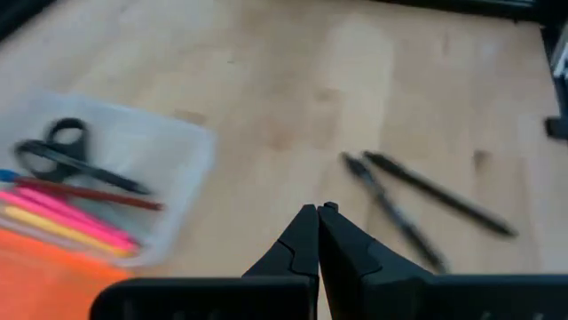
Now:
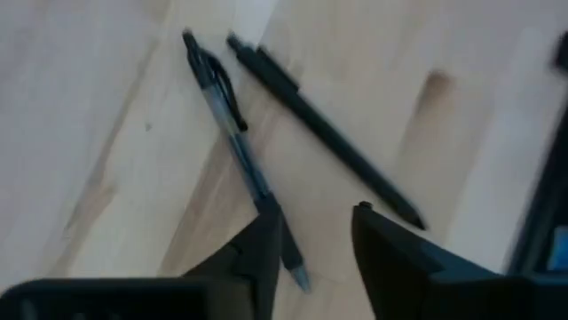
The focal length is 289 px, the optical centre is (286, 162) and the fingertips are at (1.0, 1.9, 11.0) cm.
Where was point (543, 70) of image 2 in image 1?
[543, 139]
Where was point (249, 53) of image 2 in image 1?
[377, 156]
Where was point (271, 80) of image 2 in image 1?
[389, 167]
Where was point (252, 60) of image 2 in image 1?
[379, 159]
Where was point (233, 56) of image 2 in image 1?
[368, 160]
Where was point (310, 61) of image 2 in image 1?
[406, 156]
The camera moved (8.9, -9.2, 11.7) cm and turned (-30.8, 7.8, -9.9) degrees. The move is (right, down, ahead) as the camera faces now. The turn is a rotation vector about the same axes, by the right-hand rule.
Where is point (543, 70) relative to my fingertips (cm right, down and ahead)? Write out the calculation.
Match in image 1: (543, 139)
Lens distortion: small
Without the rotation = (543, 139) rotated by (30.8, -7.8, 9.9) degrees = (526, 20)
Parallax in y = 20 - 70 = -50 px
Pixels from centre = 20 - 162 = -142 px
Depth = (focal length · move down - pixels from centre · move ahead) / parallax = (289 · (-9.2) - (-142) · 11.7) / (-50) = (-2658.8 - (-1661.4)) / (-50) = -997.4 / (-50) = 19.9 cm
Right of the camera ≈ 18.0 cm
Down from the camera ≈ -6.5 cm
Offset = (right, down, depth) - fingertips = (18.0, -6.5, 19.9) - (1.0, 1.9, 11.0) = (17.0, -8.4, 8.9) cm
Between the fingers? no
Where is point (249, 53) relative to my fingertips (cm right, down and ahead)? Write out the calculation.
Match in image 1: (377, 156)
Lens distortion: small
Without the rotation = (377, 156) rotated by (30.8, -7.8, 9.9) degrees = (360, 2)
Parallax in x = 360 - 249 = 111 px
Pixels from centre = 360 - 286 = 74 px
Depth = (focal length · move right - pixels from centre · move ahead) / parallax = (289 · 8.9 - 74 · 11.7) / 111 = (2572.1 - 865.8) / 111 = 1706.3 / 111 = 15.4 cm
Right of the camera = (x - centre x) · depth / focal length = (249 - 286) · 15.4 / 289 = -2.0 cm
Down from the camera = (y - centre y) · depth / focal length = (53 - 162) · 15.4 / 289 = -5.8 cm
Offset = (right, down, depth) - fingertips = (-2.0, -5.8, 15.4) - (1.0, 1.9, 11.0) = (-3.0, -7.7, 4.4) cm
Between the fingers? no
